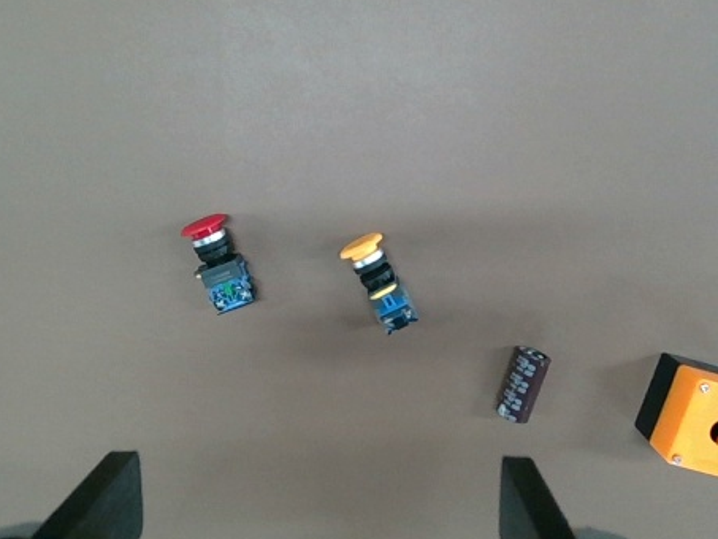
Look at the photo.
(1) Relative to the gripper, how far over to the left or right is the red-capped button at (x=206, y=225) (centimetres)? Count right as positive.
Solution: -11.6
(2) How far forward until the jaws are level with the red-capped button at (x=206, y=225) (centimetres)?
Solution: 34.1
